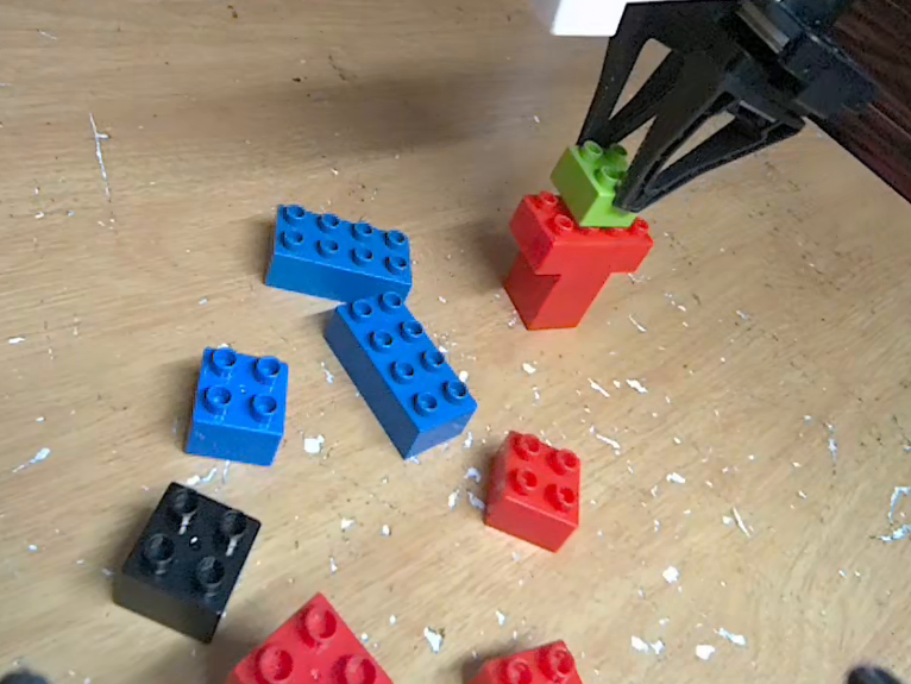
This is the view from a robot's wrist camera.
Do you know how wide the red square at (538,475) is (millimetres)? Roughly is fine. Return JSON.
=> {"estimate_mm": 34}
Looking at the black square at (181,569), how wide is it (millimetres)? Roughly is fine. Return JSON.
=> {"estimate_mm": 31}
